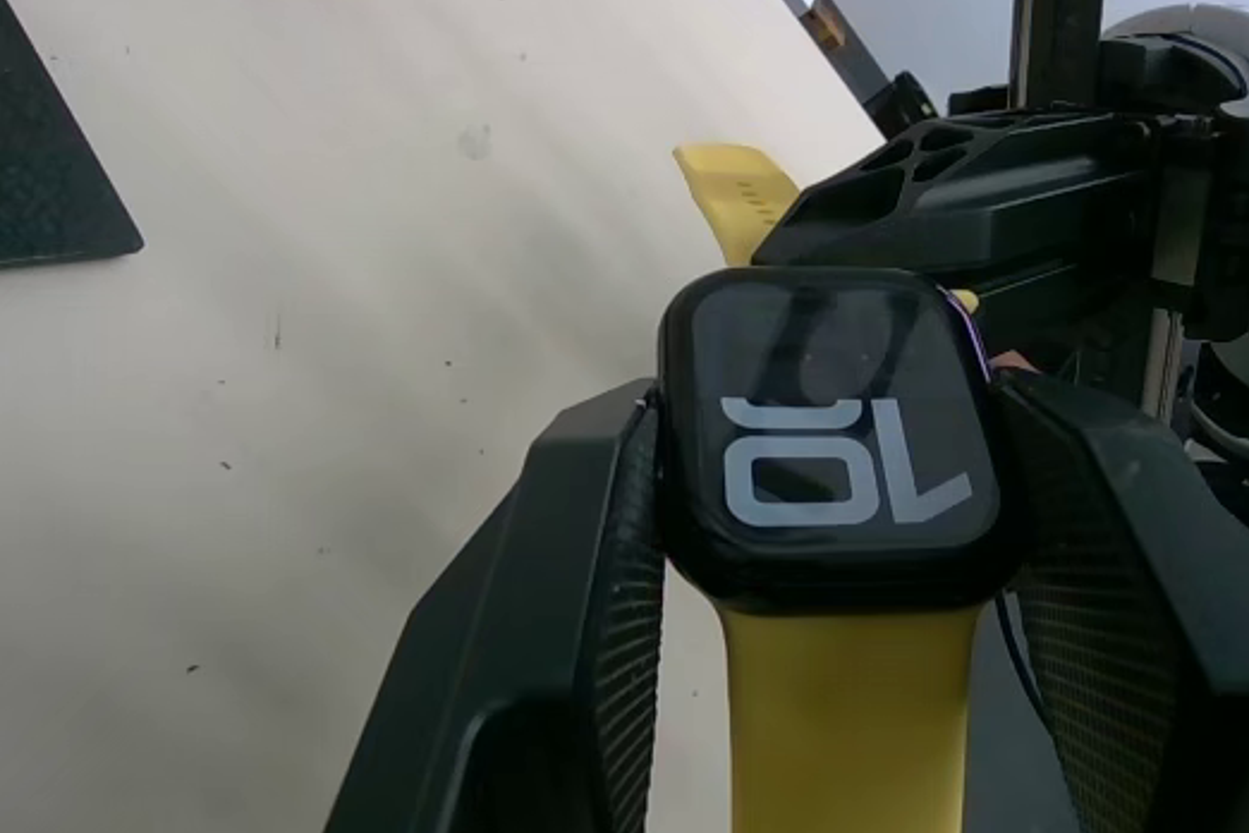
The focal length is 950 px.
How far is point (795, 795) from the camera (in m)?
0.089
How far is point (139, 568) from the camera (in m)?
0.128
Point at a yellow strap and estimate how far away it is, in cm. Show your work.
Location: (848, 707)
Edge pixels: (734, 748), (966, 750)
Size in pixels = √((966 − 734)² + (750 − 748)²) = 232 px
True size ≈ 2.3 cm
Distance = focal length × true size ÷ size in pixels = 950 × 2.3 ÷ 232 = 9.4 cm
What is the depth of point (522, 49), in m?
0.292
